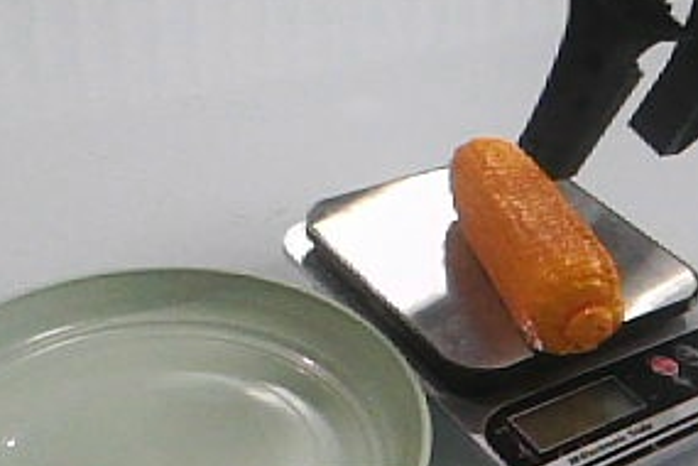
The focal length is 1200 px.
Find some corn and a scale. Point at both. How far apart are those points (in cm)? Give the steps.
Corn: at (540, 251), depth ≈ 46.3 cm
Scale: at (554, 418), depth ≈ 46.2 cm
Difference across the image ≈ 6.4 cm
Depth difference = 46.3 - 46.2 = 0.1 cm
Straight-line distance = sqrt(difference across the image^2 + depth difference^2) = sqrt(6.4^2 + 0.1^2) = 6.4 cm
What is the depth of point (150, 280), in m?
0.506
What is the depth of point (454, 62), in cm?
78.1
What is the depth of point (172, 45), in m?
0.764
